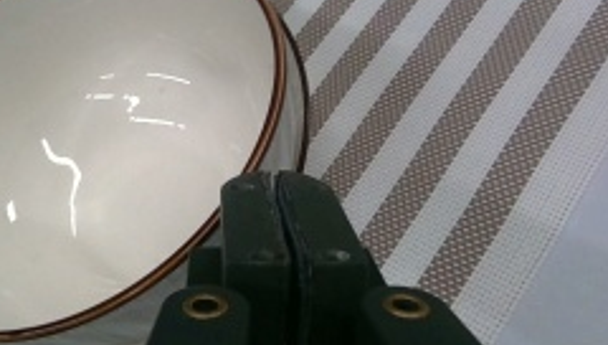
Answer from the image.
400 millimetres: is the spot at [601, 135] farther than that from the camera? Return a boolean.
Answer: False
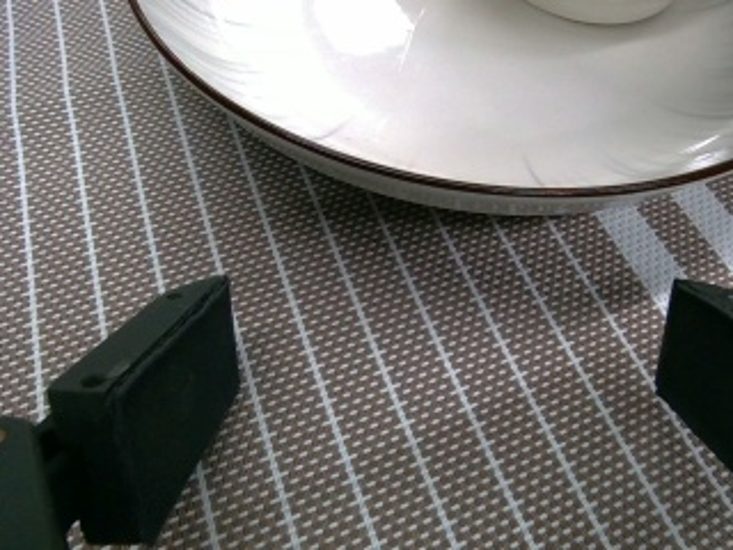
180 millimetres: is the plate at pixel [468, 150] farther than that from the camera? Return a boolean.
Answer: False
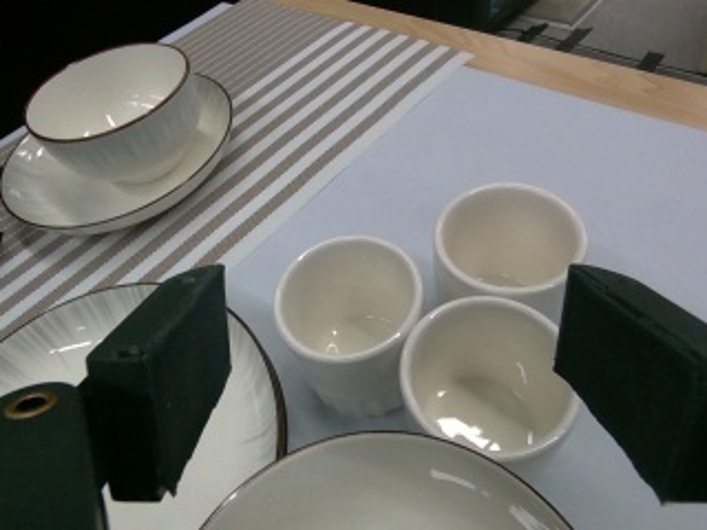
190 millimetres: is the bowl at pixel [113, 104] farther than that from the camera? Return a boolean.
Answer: True
